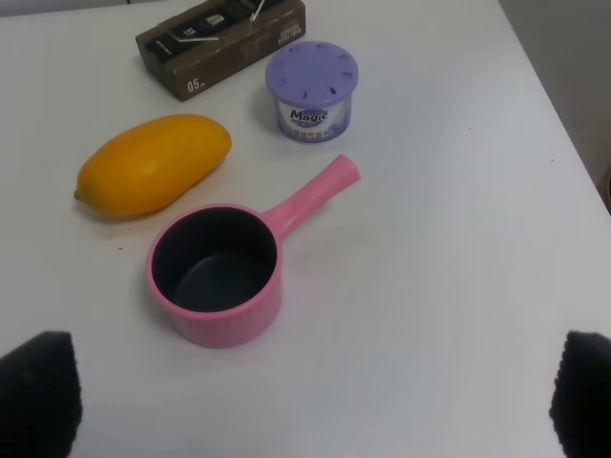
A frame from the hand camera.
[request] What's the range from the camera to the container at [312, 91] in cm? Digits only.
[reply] 45.5
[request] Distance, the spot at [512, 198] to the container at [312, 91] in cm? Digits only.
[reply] 17.8
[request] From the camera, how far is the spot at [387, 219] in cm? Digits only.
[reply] 44.6
